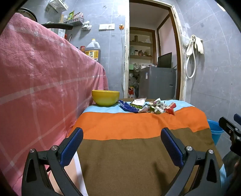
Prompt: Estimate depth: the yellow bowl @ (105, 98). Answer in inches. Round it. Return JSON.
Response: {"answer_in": 15}

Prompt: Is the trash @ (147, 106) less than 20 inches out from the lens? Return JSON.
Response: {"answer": true}

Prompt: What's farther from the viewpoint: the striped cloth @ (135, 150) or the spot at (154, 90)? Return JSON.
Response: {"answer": "spot at (154, 90)"}

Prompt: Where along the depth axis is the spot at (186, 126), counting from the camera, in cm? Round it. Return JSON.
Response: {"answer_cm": 22}

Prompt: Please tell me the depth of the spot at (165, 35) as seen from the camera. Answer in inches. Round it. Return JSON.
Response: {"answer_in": 55}

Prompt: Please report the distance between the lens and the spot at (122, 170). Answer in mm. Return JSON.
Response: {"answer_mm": 109}

